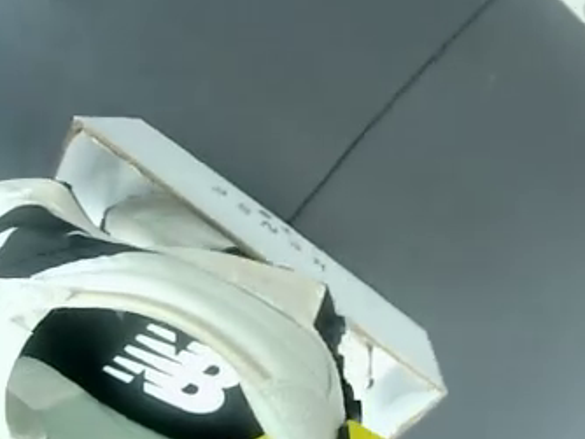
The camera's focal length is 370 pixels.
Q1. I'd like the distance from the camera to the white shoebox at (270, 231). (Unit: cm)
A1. It's 30.6 cm away.

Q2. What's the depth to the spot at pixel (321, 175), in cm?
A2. I'd estimate 33.7 cm.

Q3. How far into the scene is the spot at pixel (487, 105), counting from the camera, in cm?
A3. I'd estimate 29.9 cm.

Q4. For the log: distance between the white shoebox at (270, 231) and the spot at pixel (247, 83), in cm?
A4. Approximately 14.4 cm.

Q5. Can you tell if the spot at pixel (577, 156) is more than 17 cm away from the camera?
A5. Yep.

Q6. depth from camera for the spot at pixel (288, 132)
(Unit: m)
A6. 0.334 m or so.

